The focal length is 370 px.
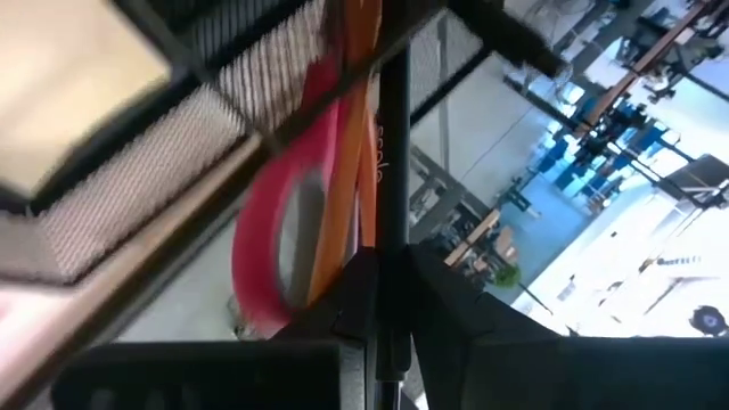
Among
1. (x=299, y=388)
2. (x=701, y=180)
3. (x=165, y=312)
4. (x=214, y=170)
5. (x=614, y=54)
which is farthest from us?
(x=701, y=180)

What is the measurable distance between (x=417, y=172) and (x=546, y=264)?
1.636 m

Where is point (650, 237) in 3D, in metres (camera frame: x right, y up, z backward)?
(2.724, -0.319, -3.447)

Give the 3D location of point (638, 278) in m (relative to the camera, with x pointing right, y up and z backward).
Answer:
(2.625, -0.711, -3.473)

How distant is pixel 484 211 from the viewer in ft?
9.044

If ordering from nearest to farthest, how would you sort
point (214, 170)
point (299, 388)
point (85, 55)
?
point (299, 388) → point (85, 55) → point (214, 170)

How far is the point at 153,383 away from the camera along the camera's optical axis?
0.115 feet

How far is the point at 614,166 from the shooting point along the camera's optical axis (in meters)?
3.340

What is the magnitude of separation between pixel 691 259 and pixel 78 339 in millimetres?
4434

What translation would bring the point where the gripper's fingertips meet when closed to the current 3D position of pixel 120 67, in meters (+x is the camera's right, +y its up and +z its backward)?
(-0.113, 0.076, -0.046)

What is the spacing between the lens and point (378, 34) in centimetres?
11.2

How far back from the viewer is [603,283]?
3593mm

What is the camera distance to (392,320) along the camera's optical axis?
0.092 meters

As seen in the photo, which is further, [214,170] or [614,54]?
[614,54]

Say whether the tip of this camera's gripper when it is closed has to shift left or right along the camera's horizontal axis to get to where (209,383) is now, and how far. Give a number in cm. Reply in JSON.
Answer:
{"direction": "left", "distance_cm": 2.5}

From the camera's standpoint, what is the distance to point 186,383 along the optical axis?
0.035 metres

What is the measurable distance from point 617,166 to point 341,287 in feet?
13.136

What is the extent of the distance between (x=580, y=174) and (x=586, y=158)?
0.175 m

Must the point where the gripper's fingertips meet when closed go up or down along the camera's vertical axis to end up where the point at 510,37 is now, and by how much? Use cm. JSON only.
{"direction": "up", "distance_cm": 7.2}

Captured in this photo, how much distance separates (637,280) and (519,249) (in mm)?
1127

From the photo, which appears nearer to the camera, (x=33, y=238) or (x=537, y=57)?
(x=537, y=57)

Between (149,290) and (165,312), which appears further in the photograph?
(165,312)

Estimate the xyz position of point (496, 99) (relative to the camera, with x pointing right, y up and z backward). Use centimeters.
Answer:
(117.5, 91.4, -323.3)

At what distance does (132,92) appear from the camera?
16.7 centimetres

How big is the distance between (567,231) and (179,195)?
392.5cm

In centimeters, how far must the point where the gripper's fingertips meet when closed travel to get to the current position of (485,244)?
287.9

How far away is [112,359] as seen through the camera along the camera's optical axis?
0.111 ft
